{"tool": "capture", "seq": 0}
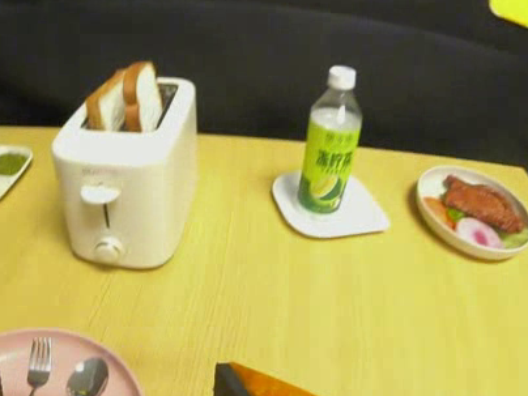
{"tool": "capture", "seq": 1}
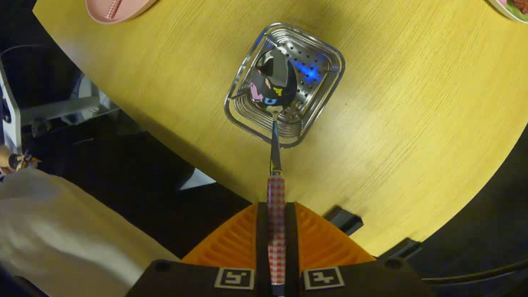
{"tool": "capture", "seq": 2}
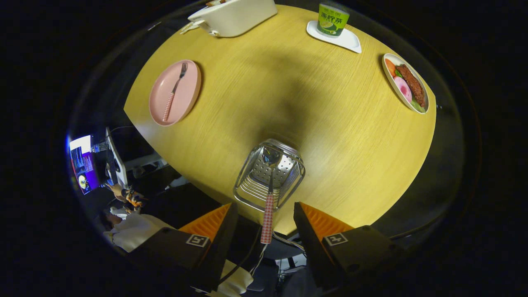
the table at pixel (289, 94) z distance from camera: 228 millimeters
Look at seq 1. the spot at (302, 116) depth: 264 millimeters
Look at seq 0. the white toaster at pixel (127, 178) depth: 388 millimeters
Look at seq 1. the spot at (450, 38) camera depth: 200 millimeters
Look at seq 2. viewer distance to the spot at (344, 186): 245 millimeters
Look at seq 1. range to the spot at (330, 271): 72 millimeters
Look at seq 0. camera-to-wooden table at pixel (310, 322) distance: 432 millimeters
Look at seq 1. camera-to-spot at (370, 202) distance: 307 millimeters
